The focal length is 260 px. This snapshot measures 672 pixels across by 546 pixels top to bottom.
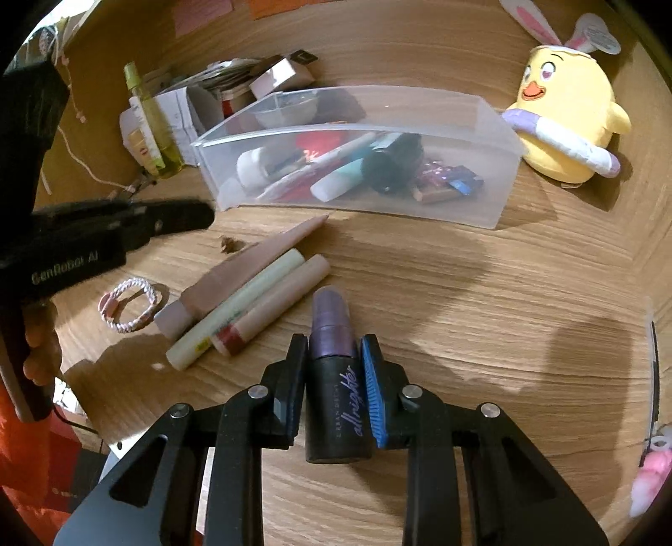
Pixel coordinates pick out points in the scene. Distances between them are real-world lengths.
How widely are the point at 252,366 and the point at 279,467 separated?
0.06m

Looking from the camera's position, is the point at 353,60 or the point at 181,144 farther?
the point at 181,144

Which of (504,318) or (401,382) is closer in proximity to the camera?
(401,382)

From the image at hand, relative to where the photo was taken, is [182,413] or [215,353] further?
[215,353]

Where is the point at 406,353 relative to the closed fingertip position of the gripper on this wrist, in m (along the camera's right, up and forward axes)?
(0.038, -0.002, -0.002)

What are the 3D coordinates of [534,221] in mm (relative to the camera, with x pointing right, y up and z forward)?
(179, 50, 173)

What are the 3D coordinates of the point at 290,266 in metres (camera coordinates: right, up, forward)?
(-0.025, 0.008, 0.160)

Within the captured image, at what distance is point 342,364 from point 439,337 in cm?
6.2

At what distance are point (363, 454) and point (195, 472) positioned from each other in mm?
55

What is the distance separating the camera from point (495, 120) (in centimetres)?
15.9

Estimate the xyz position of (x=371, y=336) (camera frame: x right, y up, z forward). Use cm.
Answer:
(1.8, -2.5, 11.2)

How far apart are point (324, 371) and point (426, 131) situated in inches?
5.61

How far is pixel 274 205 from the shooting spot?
0.22 meters

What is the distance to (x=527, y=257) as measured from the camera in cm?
15.2

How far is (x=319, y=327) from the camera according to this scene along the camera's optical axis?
119 millimetres

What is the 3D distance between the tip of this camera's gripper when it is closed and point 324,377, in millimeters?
34

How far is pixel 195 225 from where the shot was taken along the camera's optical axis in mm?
139

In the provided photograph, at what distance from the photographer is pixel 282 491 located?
9.0 centimetres

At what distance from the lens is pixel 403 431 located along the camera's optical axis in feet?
0.21

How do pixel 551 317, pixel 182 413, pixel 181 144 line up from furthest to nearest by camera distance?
pixel 181 144 → pixel 551 317 → pixel 182 413

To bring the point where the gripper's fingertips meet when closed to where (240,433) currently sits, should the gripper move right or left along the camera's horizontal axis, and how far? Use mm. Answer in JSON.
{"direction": "left", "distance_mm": 26}

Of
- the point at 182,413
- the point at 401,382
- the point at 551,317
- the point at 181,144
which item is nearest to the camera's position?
the point at 182,413

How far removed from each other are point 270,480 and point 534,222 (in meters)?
0.27

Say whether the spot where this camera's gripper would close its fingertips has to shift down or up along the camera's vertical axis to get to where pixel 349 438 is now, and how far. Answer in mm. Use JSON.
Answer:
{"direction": "down", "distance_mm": 18}

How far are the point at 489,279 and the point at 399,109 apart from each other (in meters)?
0.22

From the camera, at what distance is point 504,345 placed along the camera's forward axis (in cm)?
11.8

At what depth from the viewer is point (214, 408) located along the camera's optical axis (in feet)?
0.24
